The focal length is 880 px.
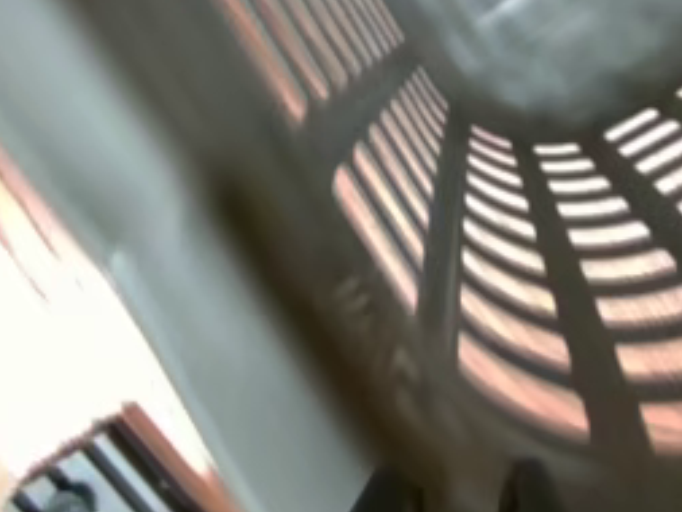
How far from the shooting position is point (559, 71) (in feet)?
1.10

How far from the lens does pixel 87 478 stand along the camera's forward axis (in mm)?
413

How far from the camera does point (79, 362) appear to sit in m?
0.41

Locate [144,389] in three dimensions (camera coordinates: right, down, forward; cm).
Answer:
(-8.5, 5.8, 40.5)

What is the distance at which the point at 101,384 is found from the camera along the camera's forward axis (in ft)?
1.33

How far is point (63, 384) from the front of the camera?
1.340 feet

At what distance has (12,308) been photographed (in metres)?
0.40

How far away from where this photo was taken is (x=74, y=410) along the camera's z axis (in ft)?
1.35

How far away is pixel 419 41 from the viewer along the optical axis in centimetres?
32.9

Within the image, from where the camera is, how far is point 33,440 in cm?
41.6
